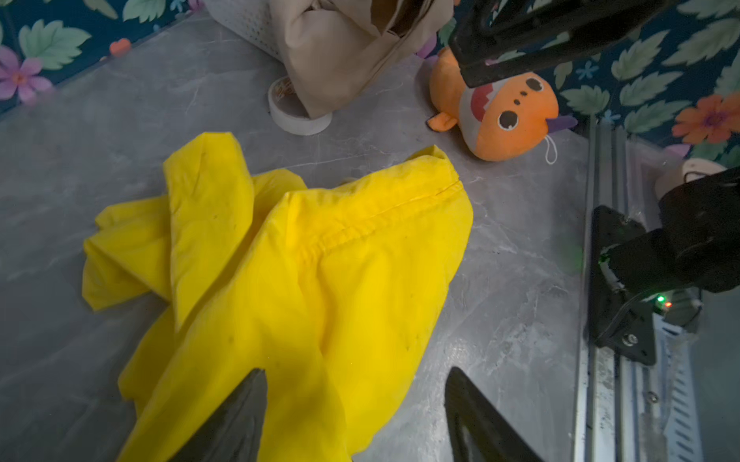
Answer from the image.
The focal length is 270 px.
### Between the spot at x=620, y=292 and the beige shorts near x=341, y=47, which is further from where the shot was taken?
the spot at x=620, y=292

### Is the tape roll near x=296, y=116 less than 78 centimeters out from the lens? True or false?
true

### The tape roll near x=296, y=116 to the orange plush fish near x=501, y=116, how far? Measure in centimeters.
27 centimeters

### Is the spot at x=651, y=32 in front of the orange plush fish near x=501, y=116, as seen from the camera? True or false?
false

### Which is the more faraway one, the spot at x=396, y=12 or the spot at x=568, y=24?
the spot at x=396, y=12

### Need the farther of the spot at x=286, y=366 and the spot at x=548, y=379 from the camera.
the spot at x=548, y=379

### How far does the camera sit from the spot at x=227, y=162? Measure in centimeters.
19 centimeters

